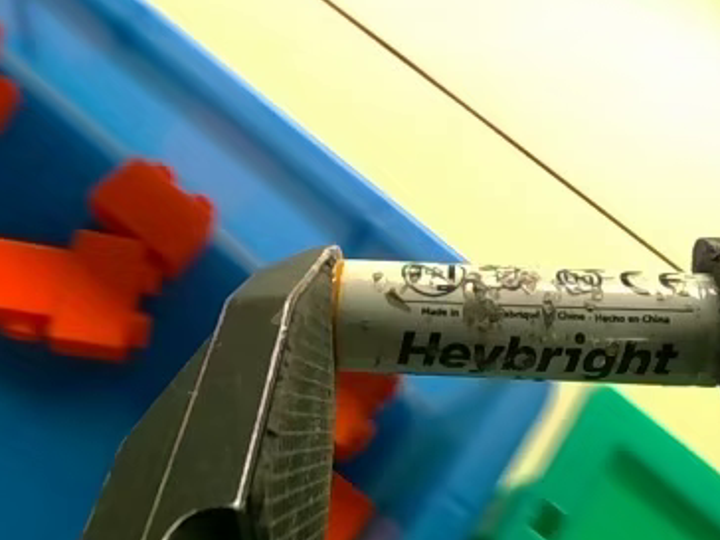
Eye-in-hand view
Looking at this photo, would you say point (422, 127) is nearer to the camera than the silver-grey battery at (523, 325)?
No
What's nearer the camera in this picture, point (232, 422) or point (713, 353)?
Point (232, 422)
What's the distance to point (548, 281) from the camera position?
9.5 cm
